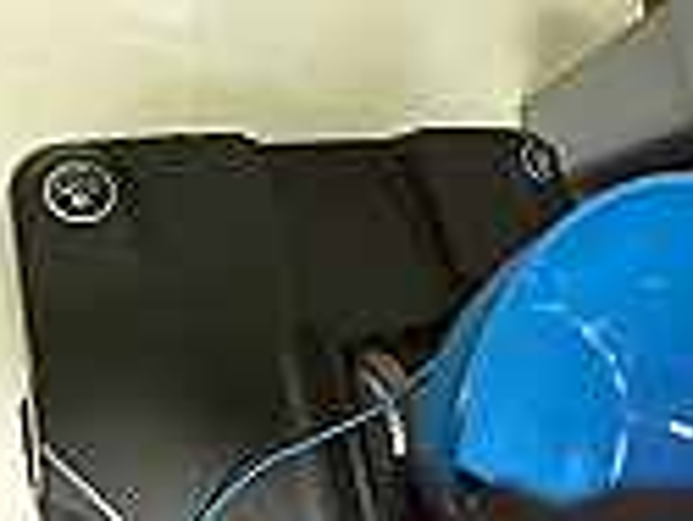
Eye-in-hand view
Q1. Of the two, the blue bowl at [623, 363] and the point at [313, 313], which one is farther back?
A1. the point at [313, 313]

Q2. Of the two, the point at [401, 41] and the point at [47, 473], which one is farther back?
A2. the point at [401, 41]

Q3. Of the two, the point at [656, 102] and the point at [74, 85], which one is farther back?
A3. the point at [656, 102]

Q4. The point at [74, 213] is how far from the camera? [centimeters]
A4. 41.9 cm

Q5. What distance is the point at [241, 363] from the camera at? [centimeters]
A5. 42.8 cm

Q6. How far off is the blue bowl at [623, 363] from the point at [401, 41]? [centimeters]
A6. 93.3 cm

